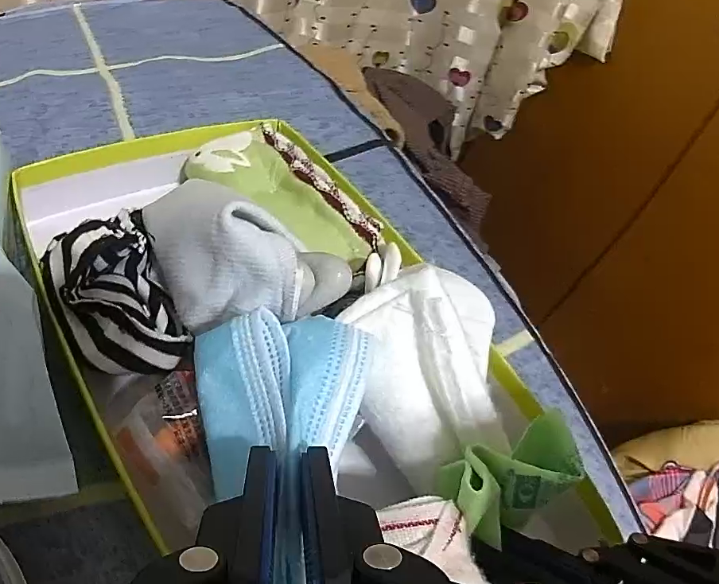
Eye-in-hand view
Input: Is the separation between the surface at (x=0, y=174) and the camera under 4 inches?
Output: no
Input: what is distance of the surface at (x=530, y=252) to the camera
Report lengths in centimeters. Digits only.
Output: 99.8
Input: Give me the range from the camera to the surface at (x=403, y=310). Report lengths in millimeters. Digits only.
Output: 167
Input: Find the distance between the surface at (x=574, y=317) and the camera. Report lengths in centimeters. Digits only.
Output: 95.0
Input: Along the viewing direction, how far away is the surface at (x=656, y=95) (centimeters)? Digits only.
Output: 69.8
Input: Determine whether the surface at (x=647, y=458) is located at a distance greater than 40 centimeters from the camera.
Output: yes
